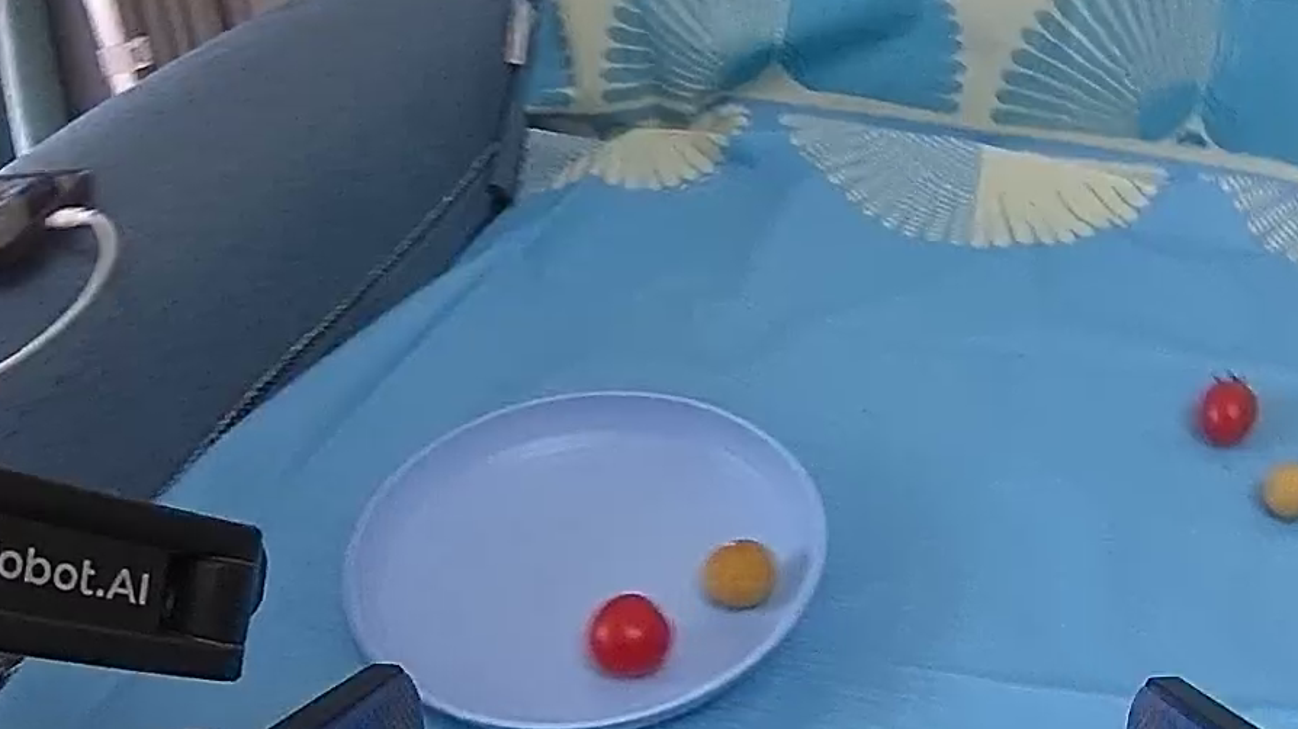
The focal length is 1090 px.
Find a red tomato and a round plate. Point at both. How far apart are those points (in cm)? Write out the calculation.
Red tomato: pixel (630, 633), depth ≈ 37.8 cm
Round plate: pixel (485, 555), depth ≈ 43.1 cm
Offset in the image plane ≈ 7.0 cm
Depth offset = 43.1 − 37.8 = 5.3 cm
Distance = √(offset in the image plane² + depth offset²) = √(7.0² + 5.3²) = 8.8 cm
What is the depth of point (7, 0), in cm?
69.9
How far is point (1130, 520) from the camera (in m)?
0.44
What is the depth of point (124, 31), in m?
0.76
